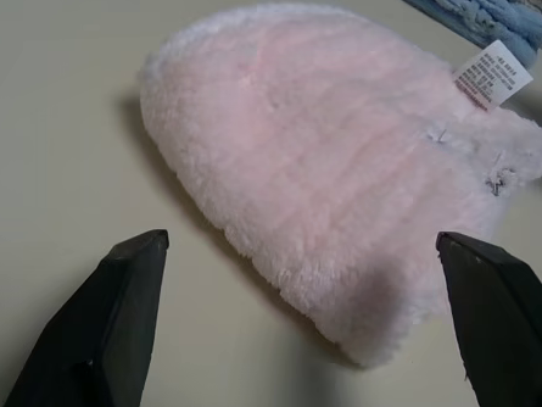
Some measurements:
What's the depth to the point at (161, 368)? Answer: 125 mm.
Please tell me the depth of the point at (141, 325) as seen from the camera. Answer: 96 mm.
How far apart are the point at (161, 368) and the point at (469, 84) in real space, point to point? Answer: 182 mm.
Estimate, in the real 3D scene, the distance from the point at (141, 325) to the point at (197, 130). Answer: 78 mm.
From the point at (214, 254), how far is the point at (0, 106)? Answer: 87 mm.
